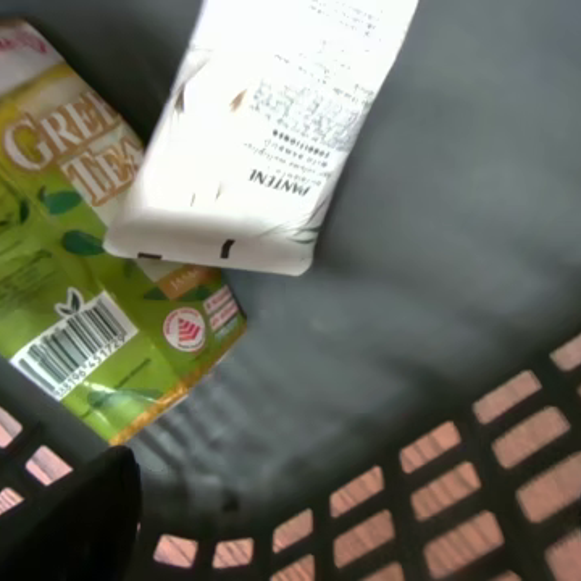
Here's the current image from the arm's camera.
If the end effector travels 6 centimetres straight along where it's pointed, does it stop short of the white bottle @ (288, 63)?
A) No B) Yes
B)
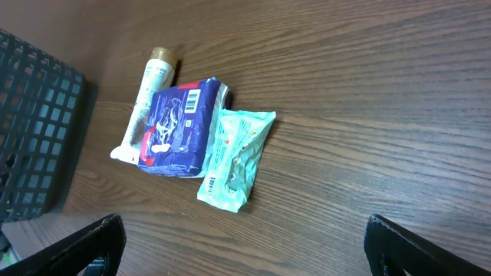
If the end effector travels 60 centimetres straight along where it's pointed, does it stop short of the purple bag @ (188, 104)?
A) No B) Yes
A)
